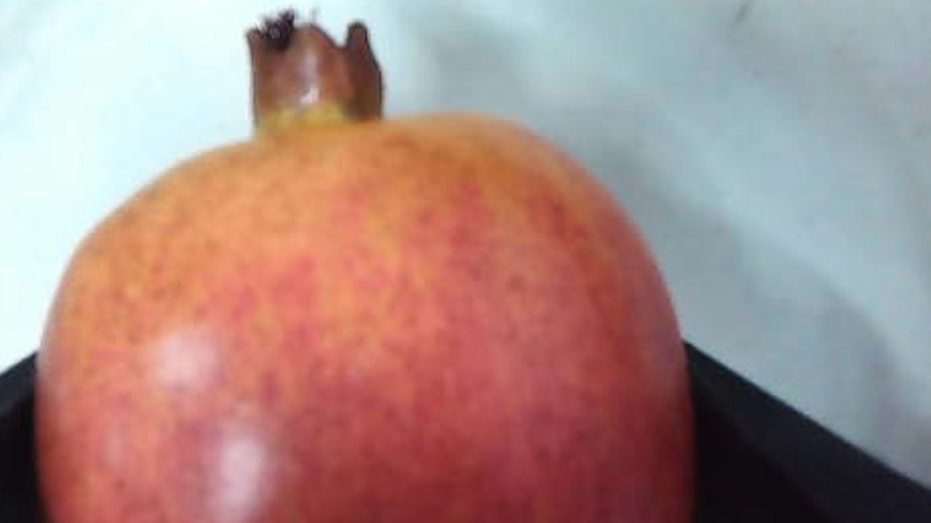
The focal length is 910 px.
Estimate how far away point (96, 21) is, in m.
0.166
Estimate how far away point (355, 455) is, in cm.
7.6
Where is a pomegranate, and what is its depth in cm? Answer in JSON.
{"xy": [364, 394], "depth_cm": 7.7}
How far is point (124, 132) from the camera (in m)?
0.166
